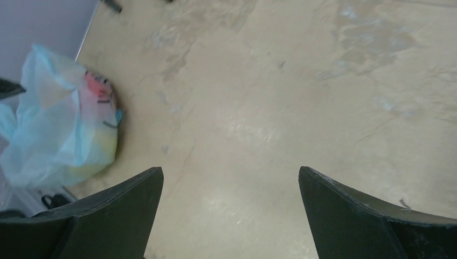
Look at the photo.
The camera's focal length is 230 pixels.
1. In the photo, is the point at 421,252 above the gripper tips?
No.
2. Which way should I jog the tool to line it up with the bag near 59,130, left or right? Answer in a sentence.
Compared with the jaws, the bag near 59,130 is off to the left.
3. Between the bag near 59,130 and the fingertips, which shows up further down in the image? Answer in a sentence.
The fingertips are further down in the image.
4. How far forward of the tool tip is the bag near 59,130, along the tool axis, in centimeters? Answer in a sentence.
Along the tool axis, the bag near 59,130 sits beyond the tool tip by 18.3 centimeters.
